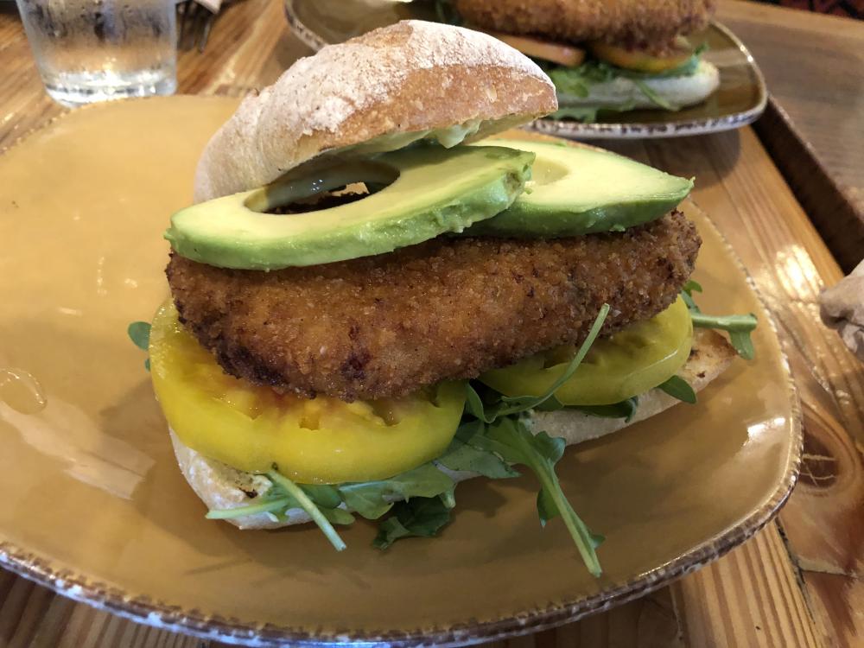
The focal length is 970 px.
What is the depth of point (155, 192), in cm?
32.9
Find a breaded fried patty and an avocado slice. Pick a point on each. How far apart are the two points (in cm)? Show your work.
Breaded fried patty: at (426, 307), depth ≈ 23.4 cm
Avocado slice: at (362, 222), depth ≈ 21.6 cm
Difference in the image plane ≈ 2.3 cm
Depth difference = 23.4 - 21.6 = 1.8 cm
Distance = sqrt(difference in the image plane^2 + depth difference^2) = sqrt(2.3^2 + 1.8^2) = 2.9 cm
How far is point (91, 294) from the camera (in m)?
0.290
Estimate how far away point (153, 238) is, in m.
0.316
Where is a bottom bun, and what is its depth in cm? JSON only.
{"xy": [554, 423], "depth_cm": 26.6}
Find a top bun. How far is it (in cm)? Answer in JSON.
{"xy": [373, 103], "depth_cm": 22.4}
